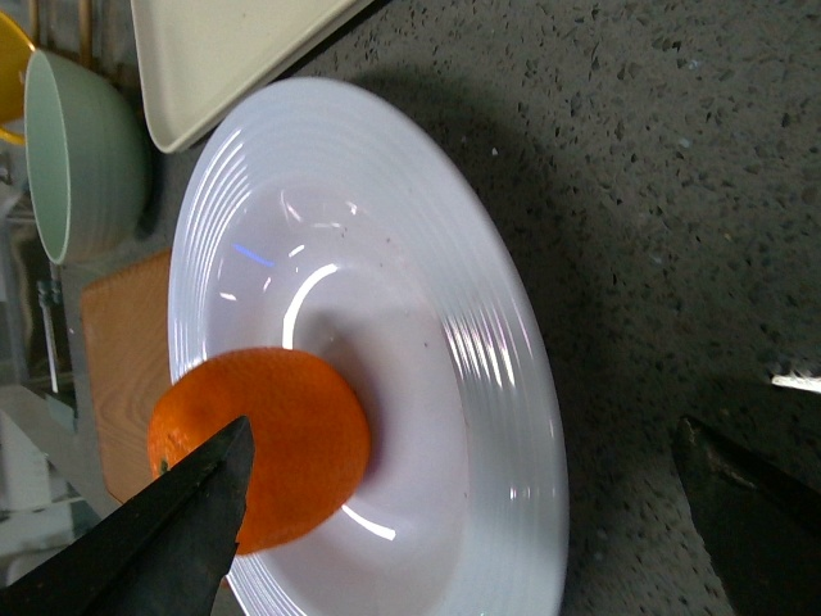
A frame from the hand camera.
Horizontally, the plate at (335, 238) falls on this side of the gripper in the photo: left
The correct sideways move for the gripper to line up with the wooden board at (123, 308) is to the left.
In distance from the camera, the wooden board at (123, 308) compared with the plate at (335, 238) is farther.
